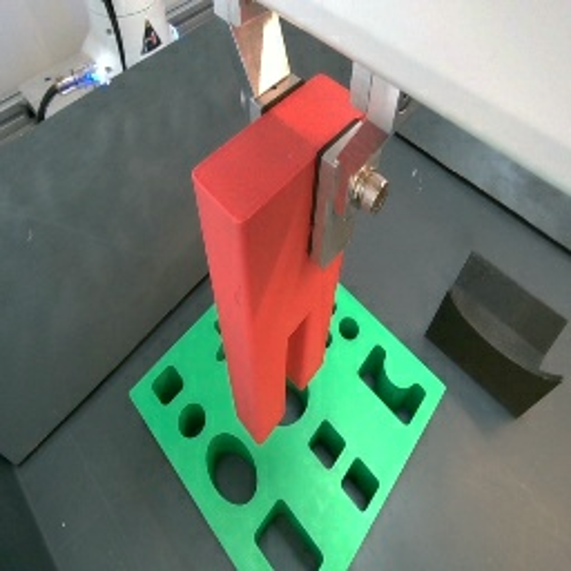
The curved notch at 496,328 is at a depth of 0.43m.
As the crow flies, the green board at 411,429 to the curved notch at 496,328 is 0.19m.
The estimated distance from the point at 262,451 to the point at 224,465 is 0.06m.
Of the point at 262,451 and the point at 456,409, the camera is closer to the point at 262,451.
